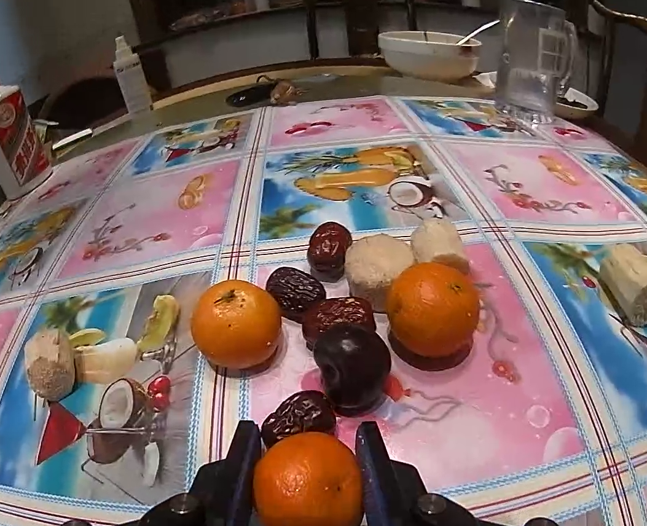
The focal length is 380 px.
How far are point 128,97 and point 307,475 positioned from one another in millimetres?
667

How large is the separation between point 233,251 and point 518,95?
1.268ft

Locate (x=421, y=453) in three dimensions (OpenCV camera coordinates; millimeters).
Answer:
(35, 64, 115)

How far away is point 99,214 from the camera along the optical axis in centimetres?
27.8

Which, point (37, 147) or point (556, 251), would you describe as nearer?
point (556, 251)

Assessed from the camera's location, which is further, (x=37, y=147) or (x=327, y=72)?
(x=327, y=72)

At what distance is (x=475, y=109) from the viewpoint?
399 mm

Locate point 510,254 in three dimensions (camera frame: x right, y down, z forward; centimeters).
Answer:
(10.2, -0.8, 19.1)

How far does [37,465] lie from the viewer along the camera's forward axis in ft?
0.37

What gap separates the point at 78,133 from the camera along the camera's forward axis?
0.54 m

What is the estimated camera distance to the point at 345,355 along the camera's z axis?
0.12 m

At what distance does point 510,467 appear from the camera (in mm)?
106

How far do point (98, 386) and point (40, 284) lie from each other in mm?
126

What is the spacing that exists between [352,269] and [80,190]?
322 mm

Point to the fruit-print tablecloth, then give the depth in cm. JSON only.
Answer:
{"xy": [546, 411], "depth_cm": 12.1}

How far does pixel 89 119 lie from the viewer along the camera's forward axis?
4.542 ft

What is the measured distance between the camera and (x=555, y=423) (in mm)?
116
